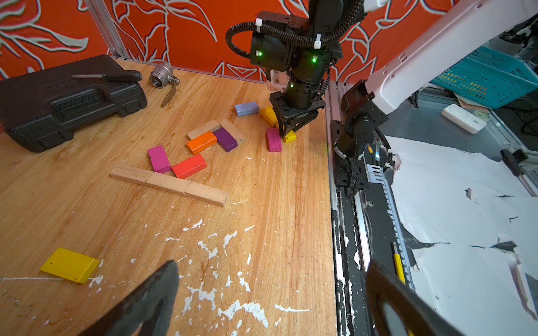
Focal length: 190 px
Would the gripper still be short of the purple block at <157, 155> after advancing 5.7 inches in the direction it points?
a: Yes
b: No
a
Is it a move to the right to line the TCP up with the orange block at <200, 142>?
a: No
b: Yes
a
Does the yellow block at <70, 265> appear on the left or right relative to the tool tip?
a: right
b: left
b
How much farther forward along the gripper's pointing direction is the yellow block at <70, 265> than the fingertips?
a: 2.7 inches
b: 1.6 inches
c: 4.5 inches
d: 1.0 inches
c
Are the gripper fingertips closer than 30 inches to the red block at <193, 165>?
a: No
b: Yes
b
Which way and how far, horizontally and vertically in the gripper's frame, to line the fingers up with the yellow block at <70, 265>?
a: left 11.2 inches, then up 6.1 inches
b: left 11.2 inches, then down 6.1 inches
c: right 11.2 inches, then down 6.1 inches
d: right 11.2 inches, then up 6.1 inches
b
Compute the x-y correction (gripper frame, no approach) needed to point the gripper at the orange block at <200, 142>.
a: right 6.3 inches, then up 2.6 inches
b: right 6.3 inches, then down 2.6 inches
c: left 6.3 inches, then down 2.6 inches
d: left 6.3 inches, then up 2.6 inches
c
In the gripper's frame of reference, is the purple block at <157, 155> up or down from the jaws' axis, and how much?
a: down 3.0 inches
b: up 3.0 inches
a
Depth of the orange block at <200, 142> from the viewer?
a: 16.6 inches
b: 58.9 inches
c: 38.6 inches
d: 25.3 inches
a
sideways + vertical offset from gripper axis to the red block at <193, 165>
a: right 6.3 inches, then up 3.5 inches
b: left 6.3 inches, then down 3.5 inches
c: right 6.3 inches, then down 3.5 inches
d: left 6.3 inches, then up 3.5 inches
b
